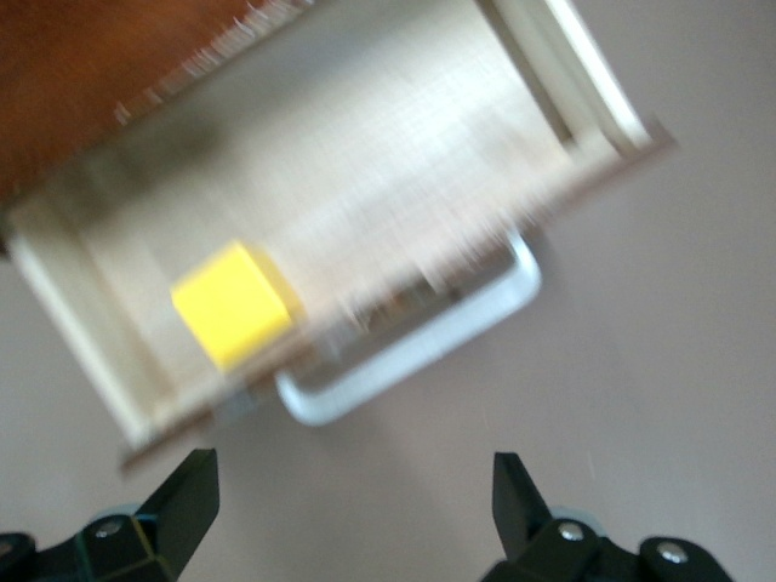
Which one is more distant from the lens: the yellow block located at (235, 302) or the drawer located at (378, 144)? drawer
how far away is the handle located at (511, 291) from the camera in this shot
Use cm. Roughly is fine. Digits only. 38
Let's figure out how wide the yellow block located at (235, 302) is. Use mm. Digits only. 62
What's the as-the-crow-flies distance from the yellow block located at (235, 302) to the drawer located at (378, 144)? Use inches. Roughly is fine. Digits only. 5
